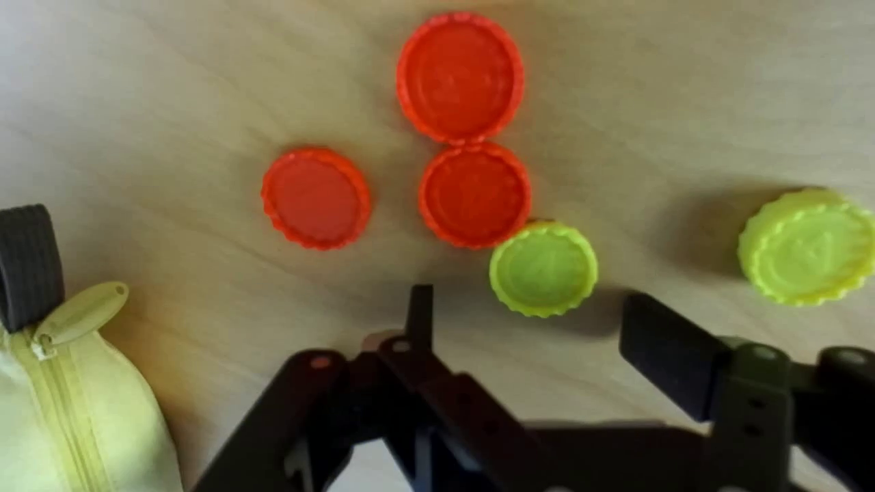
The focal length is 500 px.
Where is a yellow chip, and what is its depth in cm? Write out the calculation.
Position in the image: (544, 268)
Edges: (502, 302), (587, 240)
Span in pixels = sqrt((587 - 502)**2 + (302 - 240)**2) = 105 px
Real span ~ 3.2 cm
Depth = focal length * real span / span in pixels = 500 * 3.2 / 105 = 15.2 cm
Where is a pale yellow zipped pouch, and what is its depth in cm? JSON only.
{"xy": [81, 417], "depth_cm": 16.9}
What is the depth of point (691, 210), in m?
0.143
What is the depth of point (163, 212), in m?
0.162
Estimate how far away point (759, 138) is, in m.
0.130
